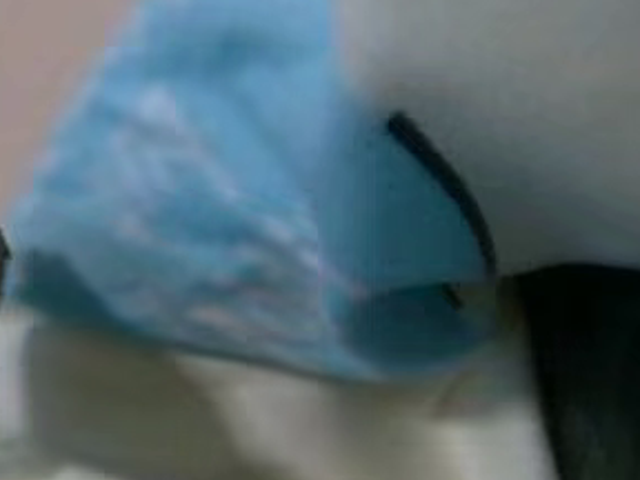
In the actual world, the spot at pixel (425,134) is how far from the mask at (230,176) in cm? Roughly is fine.
2
Under 15 centimetres from the camera, the mask at (230,176)?
Yep.
Find the distance between the spot at pixel (161,376) and the camera. (in cm) Roughly is fine.
11
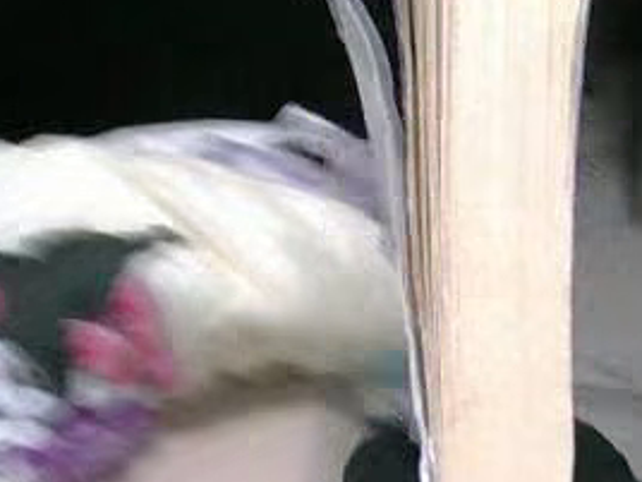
In the actual world, the book at (492,387) is how far from the spot at pixel (422,219) in cm? Roughly is fine.
2
Under 18 centimetres from the camera, the book at (492,387)?
Yep.
Find the distance between the spot at pixel (190,176) and the camera. (in cm) Roughly is fine.
55
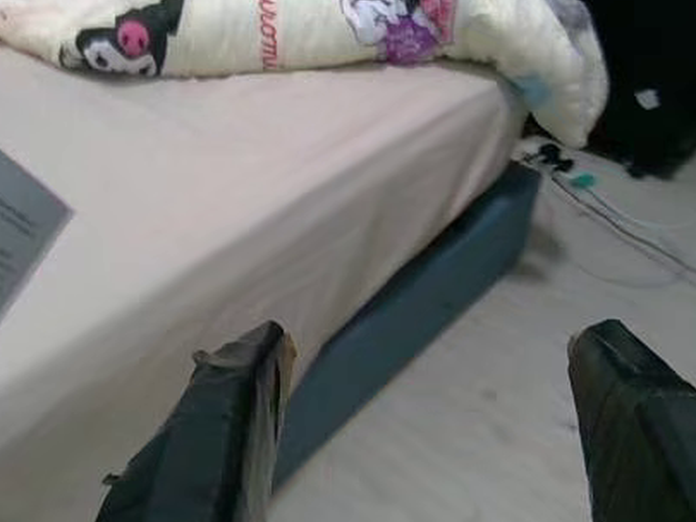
In the actual world, the spot at pixel (669,265) is how far from the spot at pixel (90,354) in cm? Roughly is fine.
112
Under 44 centimetres from the camera, the spot at pixel (439,315)?
Nope.
Find the distance between the spot at pixel (669,265) and the camera. (in cm) Roughly is fine.
132
